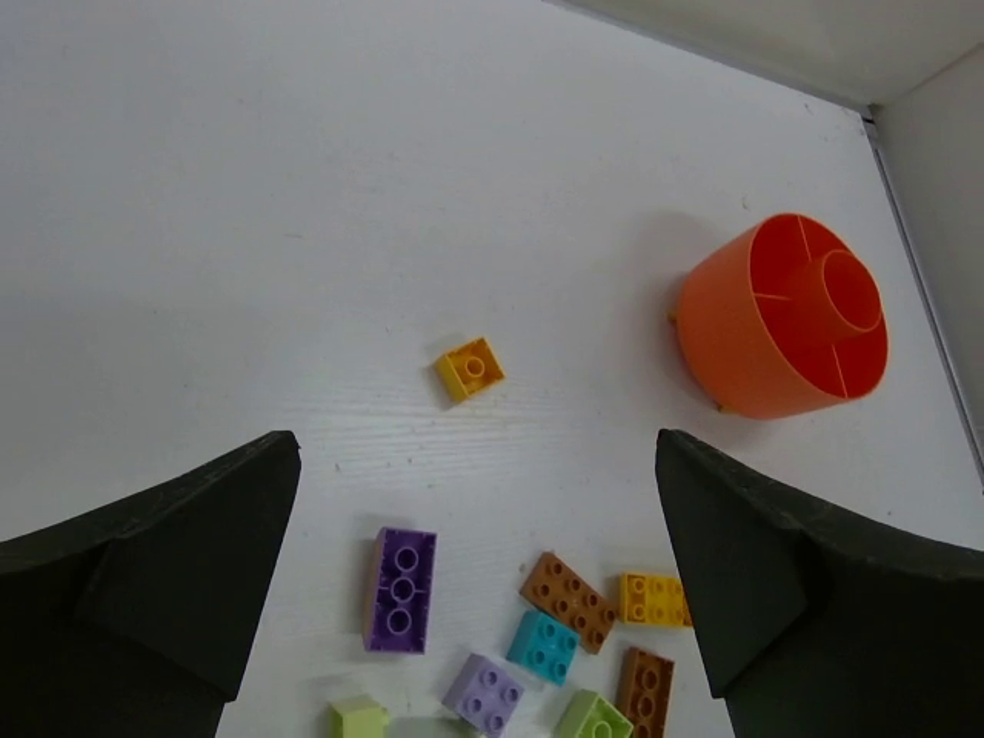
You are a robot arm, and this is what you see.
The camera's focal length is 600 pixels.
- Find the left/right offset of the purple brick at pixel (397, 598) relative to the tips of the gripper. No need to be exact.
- 47 millimetres left to line up with the purple brick at pixel (397, 598).
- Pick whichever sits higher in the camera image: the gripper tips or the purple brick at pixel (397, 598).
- In the camera image, the gripper tips appear higher than the purple brick at pixel (397, 598).
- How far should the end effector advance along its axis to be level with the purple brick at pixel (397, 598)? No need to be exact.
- 30 millimetres ahead.
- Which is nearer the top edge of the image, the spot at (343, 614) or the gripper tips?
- The gripper tips are closer to the top edge than the spot at (343, 614).
